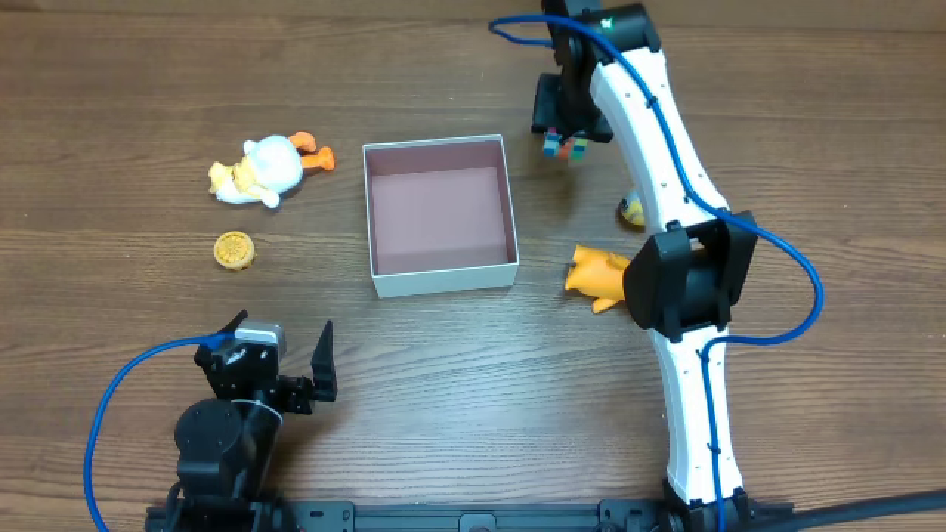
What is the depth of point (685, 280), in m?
0.591
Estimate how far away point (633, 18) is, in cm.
64.1
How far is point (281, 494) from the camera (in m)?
0.717
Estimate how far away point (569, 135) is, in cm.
83.3
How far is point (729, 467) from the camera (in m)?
0.682
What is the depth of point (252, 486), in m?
0.639
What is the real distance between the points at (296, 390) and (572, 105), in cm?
43.3
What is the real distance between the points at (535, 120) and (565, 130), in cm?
3.8
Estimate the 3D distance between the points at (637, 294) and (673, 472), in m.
0.211
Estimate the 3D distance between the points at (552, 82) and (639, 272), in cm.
31.1
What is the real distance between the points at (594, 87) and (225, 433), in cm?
46.4
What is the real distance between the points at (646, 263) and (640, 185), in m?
0.078
